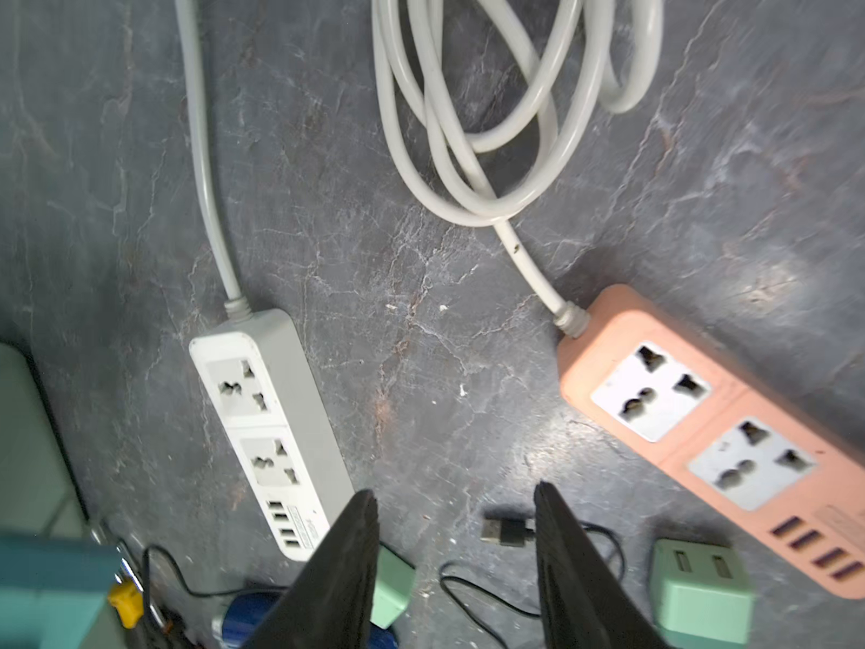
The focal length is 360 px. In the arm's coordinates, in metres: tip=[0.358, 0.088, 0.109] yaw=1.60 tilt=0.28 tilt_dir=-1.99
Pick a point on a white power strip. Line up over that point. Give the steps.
White power strip: pixel (251, 361)
Going straight down, the gripper lands at: (506, 346)
Gap right in the image ≈ -0.137 m
Gap up in the image ≈ -0.012 m
Image right, in the arm's axes = (cos(yaw), sin(yaw)) = (cos(1.60), sin(1.60)) = (-0.029, 1.000)
Image up, in the arm's axes = (-sin(yaw), cos(yaw)) = (-1.000, -0.029)
Move = gap right × image right + gap up × image up = -0.137 × (-0.029, 1.000) + (-0.012) × (-1.000, -0.029) = (0.016, -0.137) m
New position = tip + move = (0.358, 0.088) + (0.016, -0.137) = (0.374, -0.049) m
Length of the move = √(0.016² + (-0.137)²) = 0.138 m
Already lined up (within 0.02 m)? 0.138 ≥ 0.02, so no
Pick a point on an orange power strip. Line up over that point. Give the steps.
Orange power strip: pixel (647, 379)
Going straight down, the gripper lands at: (506, 346)
Gap right in the image ≈ 0.061 m
Gap up in the image ≈ 0.007 m (measured in the arm's xy plane; from this camera angle, the point appears below the landing spot)
Image right, in the arm's axes = (cos(yaw), sin(yaw)) = (cos(1.60), sin(1.60)) = (-0.029, 1.000)
Image up, in the arm's axes = (-sin(yaw), cos(yaw)) = (-1.000, -0.029)
Move = gap right × image right + gap up × image up = 0.061 × (-0.029, 1.000) + 0.007 × (-1.000, -0.029) = (-0.009, 0.061) m
New position = tip + move = (0.358, 0.088) + (-0.009, 0.061) = (0.349, 0.149) m
Length of the move = √((-0.009)² + 0.061²) = 0.062 m
Already lined up (within 0.02 m)? 0.062 ≥ 0.02, so no
